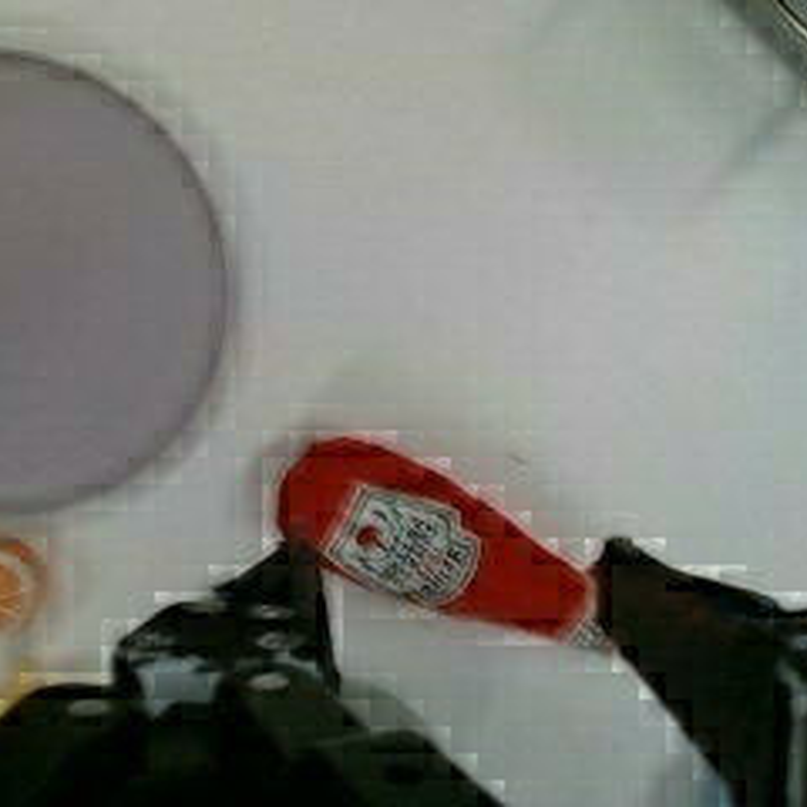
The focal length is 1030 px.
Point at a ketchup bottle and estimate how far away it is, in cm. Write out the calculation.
Position in the image: (428, 546)
Opposite edges: (286, 471), (586, 622)
Size in pixels = sqrt((586 - 286)**2 + (622 - 471)**2) = 336 px
Actual size ~ 17.6 cm
Depth = focal length * actual size / size in pixels = 1030 * 17.6 / 336 = 54.0 cm
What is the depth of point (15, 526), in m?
0.563
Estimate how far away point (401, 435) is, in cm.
56.6
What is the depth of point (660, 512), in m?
0.572
